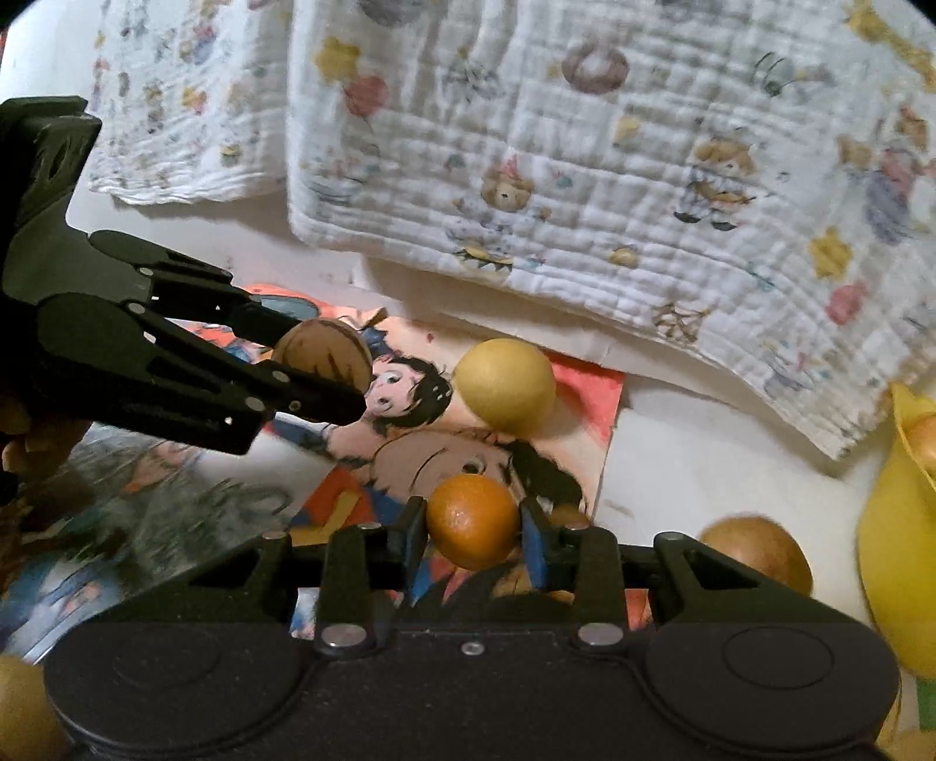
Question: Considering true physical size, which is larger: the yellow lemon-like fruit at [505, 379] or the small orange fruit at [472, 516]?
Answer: yellow lemon-like fruit

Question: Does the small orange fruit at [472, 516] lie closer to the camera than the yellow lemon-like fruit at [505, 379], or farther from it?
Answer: closer

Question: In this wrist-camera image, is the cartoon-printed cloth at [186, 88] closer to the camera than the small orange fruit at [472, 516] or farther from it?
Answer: farther

